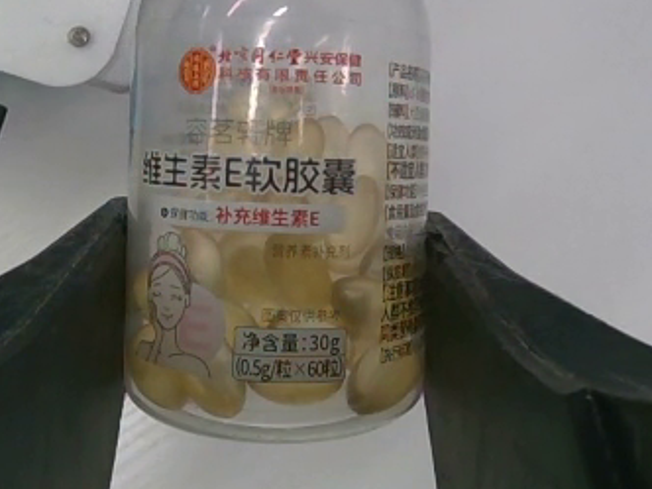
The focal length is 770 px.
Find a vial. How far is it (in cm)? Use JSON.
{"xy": [279, 152], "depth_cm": 10.7}
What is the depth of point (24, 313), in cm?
9.2
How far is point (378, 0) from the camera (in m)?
0.116
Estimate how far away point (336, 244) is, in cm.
10.9
